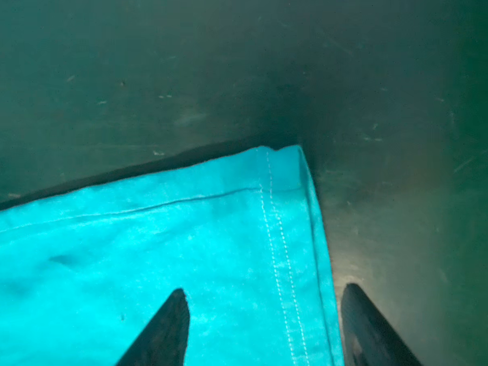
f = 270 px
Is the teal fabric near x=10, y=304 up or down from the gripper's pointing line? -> In the gripper's frame, pointing straight at the teal fabric near x=10, y=304 requires the gripper to move down.
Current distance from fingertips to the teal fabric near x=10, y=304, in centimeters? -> From the end effector fingertips to the teal fabric near x=10, y=304 it is 12.9 cm.
